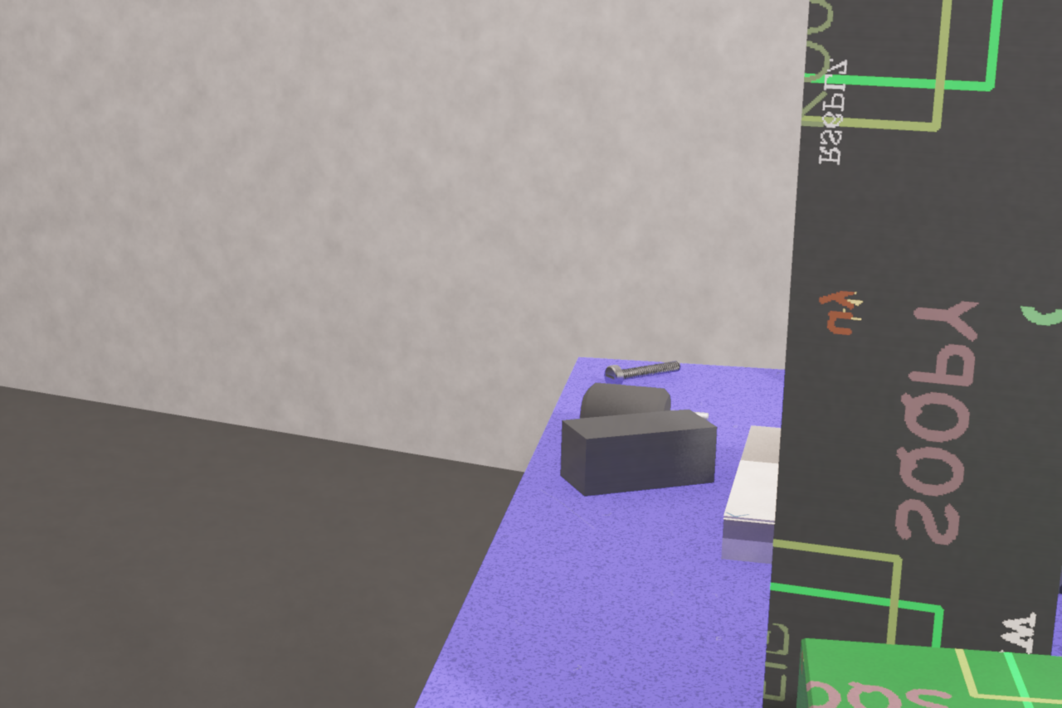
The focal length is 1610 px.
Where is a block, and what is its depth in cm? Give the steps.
Location: (638, 452)
Endpoints: (561, 459), (716, 445)
Span in pixels = √((716 - 561)² + (459 - 445)²) = 156 px
Actual span ≈ 6.6 cm
Depth = focal length × actual span / span in pixels = 1610 × 6.6 / 156 = 68.1 cm
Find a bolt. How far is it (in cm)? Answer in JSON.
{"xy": [638, 371], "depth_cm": 83.1}
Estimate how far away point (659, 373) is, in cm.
84.1
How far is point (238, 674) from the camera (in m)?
2.497
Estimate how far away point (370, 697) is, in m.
2.432
